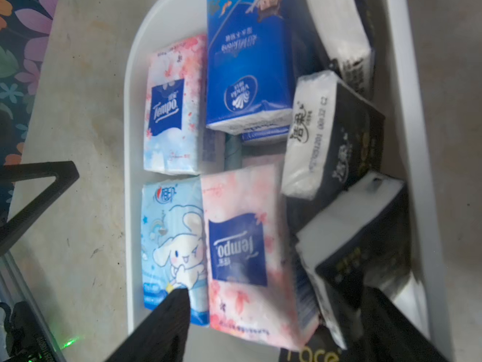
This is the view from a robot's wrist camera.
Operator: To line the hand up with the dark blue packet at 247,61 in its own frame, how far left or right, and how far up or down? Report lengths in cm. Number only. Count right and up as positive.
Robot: -0.9, 7.6
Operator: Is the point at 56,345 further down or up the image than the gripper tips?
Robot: down
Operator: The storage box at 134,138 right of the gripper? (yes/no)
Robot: no
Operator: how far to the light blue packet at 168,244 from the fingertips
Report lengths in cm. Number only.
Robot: 6.6
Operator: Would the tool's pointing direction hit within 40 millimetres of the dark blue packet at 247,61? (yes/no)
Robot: no
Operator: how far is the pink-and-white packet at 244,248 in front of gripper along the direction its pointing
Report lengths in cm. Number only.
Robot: 2.0
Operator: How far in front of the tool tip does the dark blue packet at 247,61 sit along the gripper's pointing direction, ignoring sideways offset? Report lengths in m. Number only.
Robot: 0.058
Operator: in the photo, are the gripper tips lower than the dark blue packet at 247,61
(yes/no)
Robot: yes
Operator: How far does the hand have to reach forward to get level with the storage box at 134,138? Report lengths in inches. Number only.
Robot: 3.1
